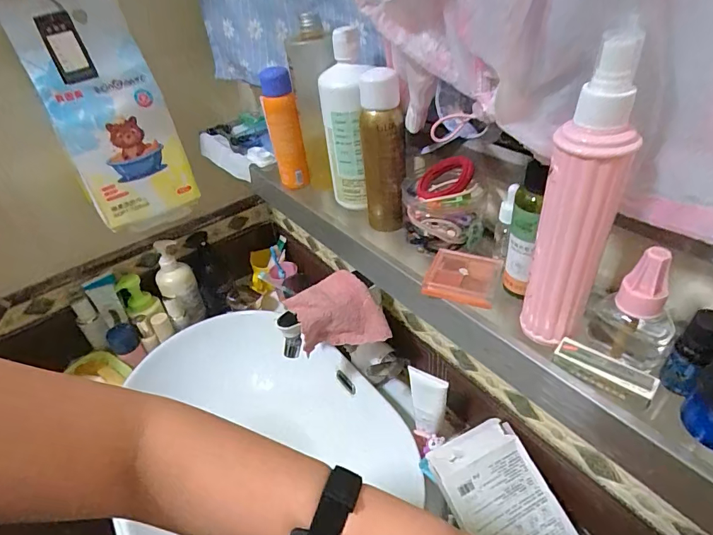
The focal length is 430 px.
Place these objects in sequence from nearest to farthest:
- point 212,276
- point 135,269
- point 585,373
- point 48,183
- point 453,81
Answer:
point 585,373 → point 453,81 → point 48,183 → point 135,269 → point 212,276

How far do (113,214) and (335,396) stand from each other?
1.595 ft

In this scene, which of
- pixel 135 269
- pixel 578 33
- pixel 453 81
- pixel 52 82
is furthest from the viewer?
pixel 135 269

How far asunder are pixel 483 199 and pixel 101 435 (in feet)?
1.20

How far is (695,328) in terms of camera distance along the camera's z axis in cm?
27.2

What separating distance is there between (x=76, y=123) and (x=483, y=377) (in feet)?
2.27

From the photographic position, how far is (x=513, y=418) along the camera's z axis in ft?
1.91

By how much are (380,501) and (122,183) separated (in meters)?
0.61

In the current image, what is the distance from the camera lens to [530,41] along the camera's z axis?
24.5 centimetres

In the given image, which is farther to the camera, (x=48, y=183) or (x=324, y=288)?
(x=48, y=183)

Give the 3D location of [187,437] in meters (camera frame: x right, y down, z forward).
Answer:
(-0.117, 0.118, 0.301)

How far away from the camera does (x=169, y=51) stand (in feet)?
2.65

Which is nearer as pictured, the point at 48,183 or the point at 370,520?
the point at 370,520

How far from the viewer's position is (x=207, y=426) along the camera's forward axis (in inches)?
12.54

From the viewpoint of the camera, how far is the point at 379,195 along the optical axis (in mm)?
490

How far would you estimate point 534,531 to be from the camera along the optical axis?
0.54 m

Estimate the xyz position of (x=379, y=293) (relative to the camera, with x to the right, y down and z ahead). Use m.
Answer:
(0.037, 0.042, 0.693)

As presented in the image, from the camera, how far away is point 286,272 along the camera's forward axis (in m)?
0.94

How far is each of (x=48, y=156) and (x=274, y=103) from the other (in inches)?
16.79

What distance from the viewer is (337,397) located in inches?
30.94

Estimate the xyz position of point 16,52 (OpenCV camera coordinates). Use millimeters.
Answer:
(-461, -292, 587)

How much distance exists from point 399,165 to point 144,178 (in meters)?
0.46

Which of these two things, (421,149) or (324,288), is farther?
(324,288)
